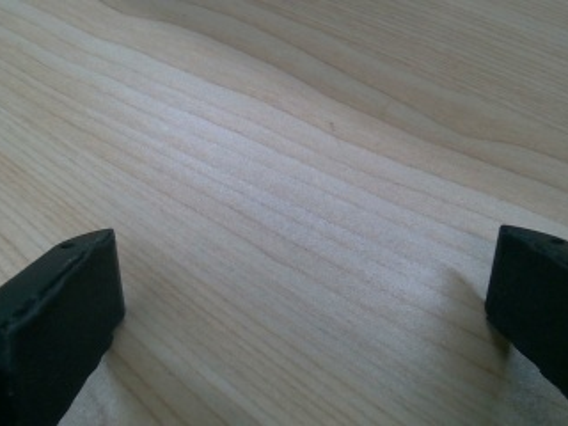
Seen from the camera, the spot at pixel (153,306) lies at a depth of 10 centimetres.
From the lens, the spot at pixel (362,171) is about 12 centimetres away.
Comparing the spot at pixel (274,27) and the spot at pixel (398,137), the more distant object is the spot at pixel (274,27).
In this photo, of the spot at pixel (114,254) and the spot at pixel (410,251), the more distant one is the spot at pixel (410,251).
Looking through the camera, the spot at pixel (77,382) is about 6 centimetres away.
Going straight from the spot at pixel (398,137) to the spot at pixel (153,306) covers 9 centimetres.
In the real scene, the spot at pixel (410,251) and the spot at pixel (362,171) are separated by 3 centimetres, point to point.
